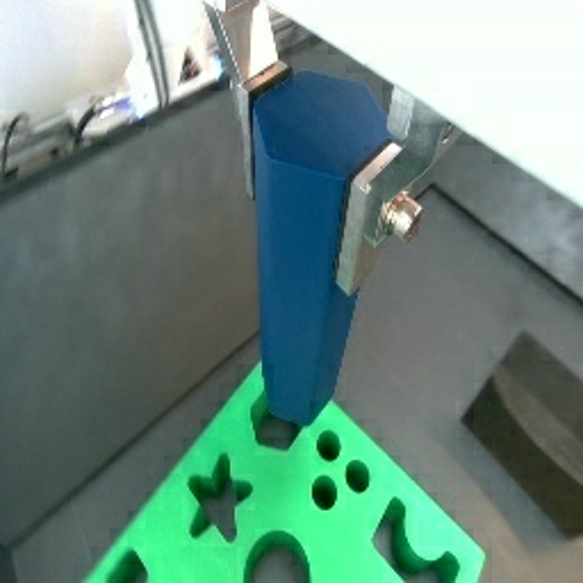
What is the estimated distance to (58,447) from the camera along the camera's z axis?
341 millimetres

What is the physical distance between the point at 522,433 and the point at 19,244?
48.0cm

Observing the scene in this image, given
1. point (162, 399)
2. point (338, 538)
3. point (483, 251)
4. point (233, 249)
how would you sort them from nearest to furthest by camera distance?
1. point (338, 538)
2. point (162, 399)
3. point (233, 249)
4. point (483, 251)

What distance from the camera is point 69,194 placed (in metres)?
0.338

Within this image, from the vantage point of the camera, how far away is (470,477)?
36.1 centimetres

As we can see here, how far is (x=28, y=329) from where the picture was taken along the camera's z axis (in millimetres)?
327

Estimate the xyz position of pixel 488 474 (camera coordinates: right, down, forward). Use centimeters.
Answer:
(20.9, 13.9, 36.2)

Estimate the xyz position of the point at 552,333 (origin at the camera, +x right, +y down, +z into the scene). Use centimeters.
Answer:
(33.7, 3.7, 44.4)

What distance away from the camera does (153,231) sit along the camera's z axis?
1.234 ft

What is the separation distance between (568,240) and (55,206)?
23.89 inches

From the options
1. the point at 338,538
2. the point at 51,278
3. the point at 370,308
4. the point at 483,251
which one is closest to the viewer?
the point at 338,538

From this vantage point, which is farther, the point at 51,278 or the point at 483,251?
the point at 483,251

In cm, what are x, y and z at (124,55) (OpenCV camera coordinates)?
(-36.1, -40.3, 79.5)

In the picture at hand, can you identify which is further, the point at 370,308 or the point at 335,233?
the point at 370,308

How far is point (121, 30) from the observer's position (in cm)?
77.0

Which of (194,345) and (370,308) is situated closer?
(194,345)

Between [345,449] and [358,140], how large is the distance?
251 millimetres

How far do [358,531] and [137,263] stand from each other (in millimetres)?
285

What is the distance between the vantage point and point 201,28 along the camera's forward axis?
52.7 cm

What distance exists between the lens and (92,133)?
1.944 ft

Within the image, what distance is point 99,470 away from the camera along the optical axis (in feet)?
1.191

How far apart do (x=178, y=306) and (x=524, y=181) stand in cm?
48.7

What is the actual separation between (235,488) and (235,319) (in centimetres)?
15.1
